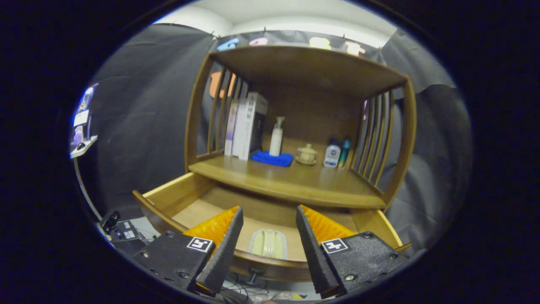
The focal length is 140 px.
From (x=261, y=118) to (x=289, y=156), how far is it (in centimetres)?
21.5

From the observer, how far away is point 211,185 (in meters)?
0.403

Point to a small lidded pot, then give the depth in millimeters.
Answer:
(306, 154), 515 millimeters

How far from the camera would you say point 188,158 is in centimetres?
32.1

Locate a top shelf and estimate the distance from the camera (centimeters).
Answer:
(312, 67), 31.9 centimeters

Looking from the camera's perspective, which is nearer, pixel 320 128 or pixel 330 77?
pixel 330 77

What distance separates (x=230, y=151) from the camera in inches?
19.27

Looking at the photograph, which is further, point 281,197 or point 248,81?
point 248,81

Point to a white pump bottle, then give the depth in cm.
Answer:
(277,137), 55.6 cm

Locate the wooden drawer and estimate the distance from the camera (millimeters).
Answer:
[169, 196], 227 millimeters

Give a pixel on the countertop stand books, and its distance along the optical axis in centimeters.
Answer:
(246,124), 45.4 centimeters

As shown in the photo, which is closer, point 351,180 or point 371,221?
point 371,221

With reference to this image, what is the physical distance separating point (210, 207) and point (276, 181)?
7.85 inches

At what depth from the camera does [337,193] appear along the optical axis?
0.955 ft

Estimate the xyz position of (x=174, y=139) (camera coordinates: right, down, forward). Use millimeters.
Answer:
(-850, -144, 926)

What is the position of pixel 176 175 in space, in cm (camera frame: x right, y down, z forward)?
(-91.5, 23.7, 101.4)

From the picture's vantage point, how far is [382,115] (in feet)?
1.030

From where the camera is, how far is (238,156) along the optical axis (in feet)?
1.621

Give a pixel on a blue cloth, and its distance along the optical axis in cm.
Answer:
[272,158], 47.9 cm

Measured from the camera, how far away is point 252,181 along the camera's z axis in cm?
31.0

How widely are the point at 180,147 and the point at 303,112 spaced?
3.500 feet

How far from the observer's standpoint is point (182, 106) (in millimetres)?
892

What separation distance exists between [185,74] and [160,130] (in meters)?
0.597
